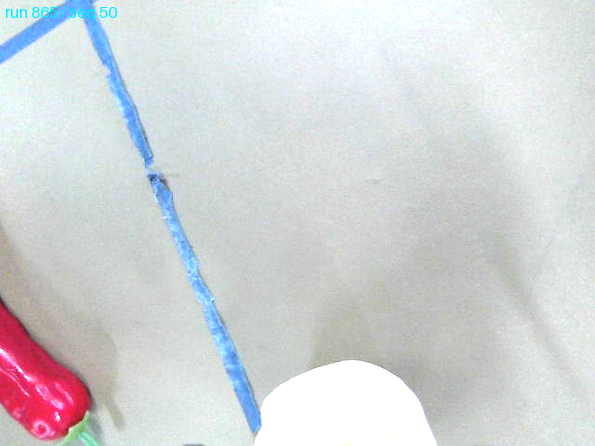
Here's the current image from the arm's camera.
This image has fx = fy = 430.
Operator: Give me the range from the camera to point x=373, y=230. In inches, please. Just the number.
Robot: 8.4
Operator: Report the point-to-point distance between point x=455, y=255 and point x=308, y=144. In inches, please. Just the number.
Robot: 3.6
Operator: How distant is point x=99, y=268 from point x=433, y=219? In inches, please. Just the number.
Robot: 7.3
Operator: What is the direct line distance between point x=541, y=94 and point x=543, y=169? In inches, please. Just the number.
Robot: 1.4
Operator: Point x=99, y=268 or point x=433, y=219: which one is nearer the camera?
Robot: point x=433, y=219
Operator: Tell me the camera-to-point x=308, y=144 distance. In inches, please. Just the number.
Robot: 8.7
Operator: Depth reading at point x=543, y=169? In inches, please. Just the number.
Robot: 7.8
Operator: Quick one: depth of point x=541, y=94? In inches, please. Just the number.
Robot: 7.7
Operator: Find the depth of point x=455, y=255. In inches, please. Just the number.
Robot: 8.1
